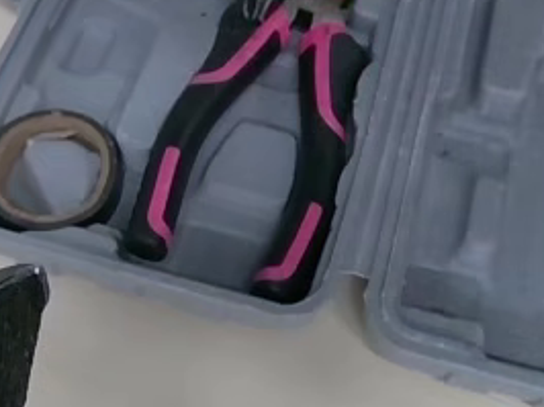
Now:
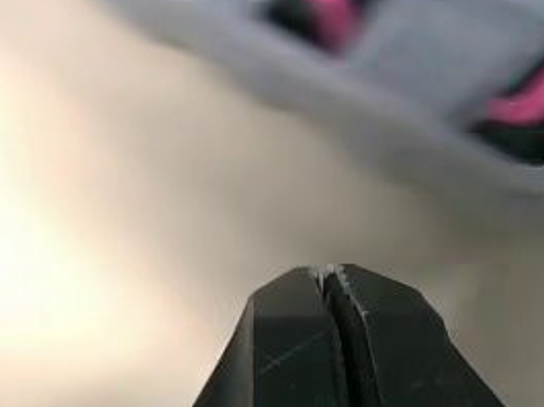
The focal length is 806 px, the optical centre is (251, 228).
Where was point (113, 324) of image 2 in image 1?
out of view
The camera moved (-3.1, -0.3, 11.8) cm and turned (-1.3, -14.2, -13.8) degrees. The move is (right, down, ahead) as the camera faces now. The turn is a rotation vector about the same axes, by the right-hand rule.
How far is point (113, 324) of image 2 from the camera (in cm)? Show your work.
Match in image 1: out of view, so can't triangulate
Estimated depth ≈ 12.5 cm
